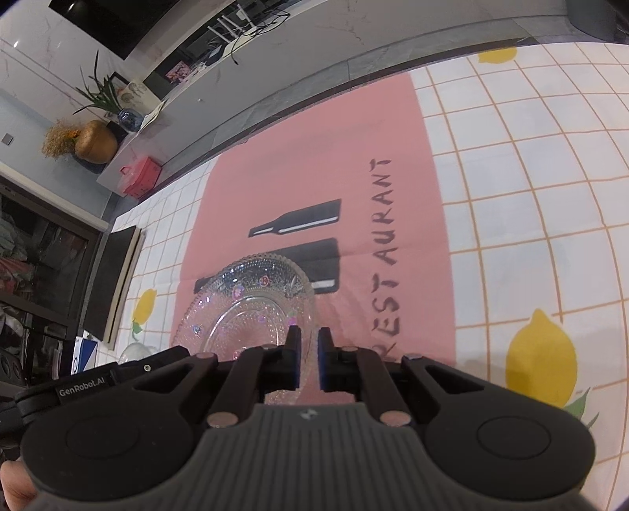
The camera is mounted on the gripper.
estimated depth of the surface at (281, 187): 11.6 inches
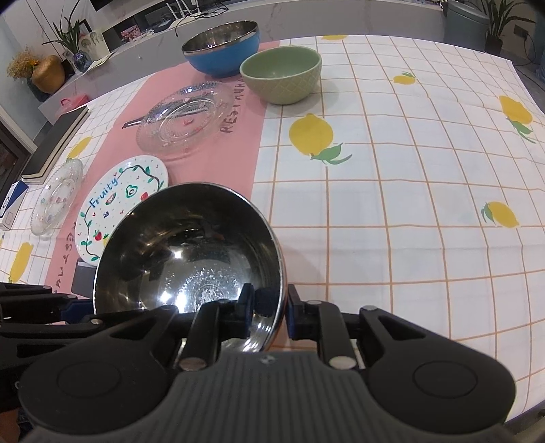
estimated depth of the surface at (90, 209): 10.8 inches
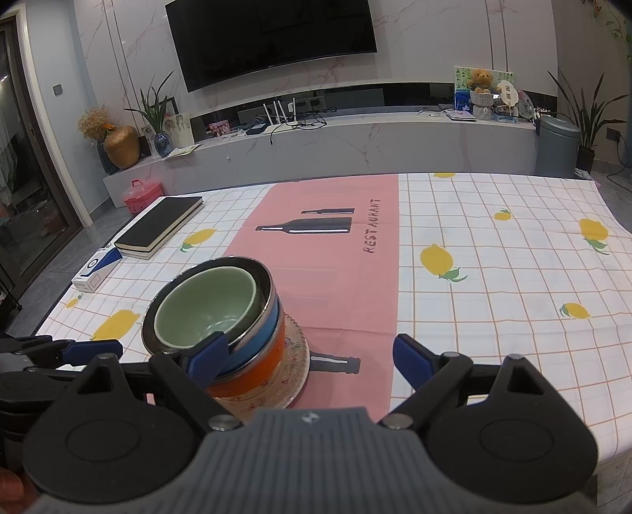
estimated depth of the surface at (171, 161): 70.5 inches
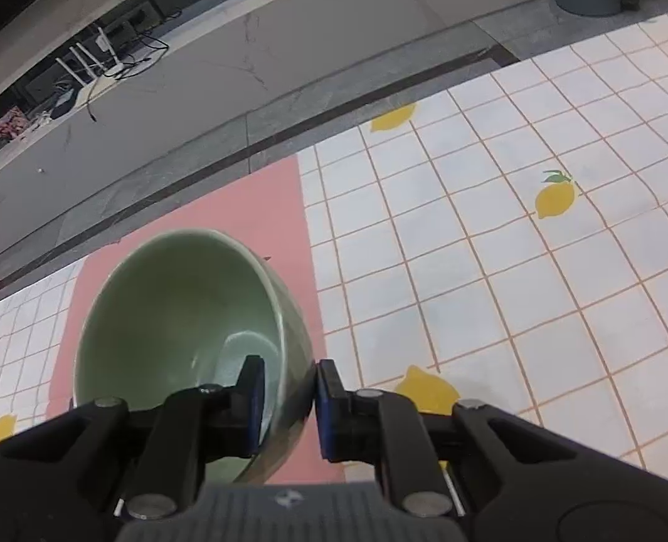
estimated depth of the surface at (216, 125): 56.4 inches
